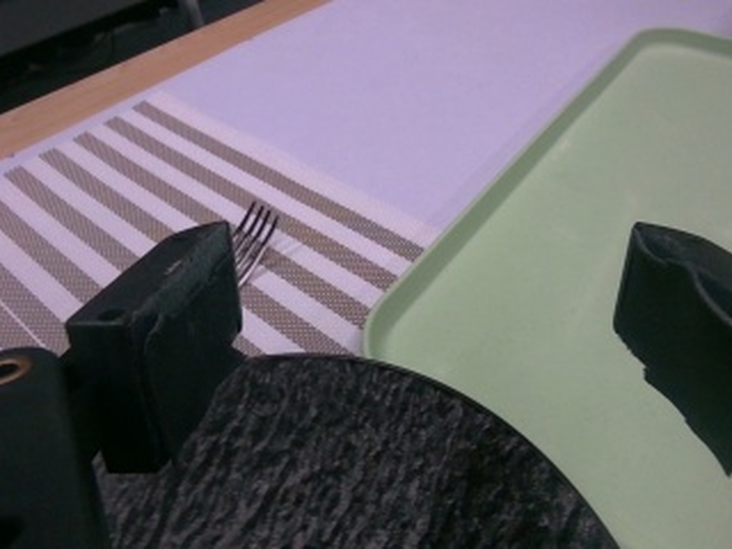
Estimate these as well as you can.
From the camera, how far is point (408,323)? ~21.5 cm.
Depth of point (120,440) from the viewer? ~7.3 cm.
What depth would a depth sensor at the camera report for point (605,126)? ~30.3 cm.
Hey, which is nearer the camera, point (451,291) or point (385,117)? Point (451,291).
